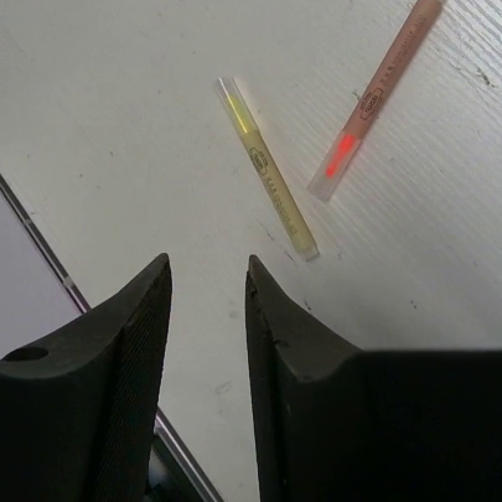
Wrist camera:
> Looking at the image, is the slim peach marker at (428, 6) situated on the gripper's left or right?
right
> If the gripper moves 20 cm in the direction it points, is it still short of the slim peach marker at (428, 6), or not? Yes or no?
No
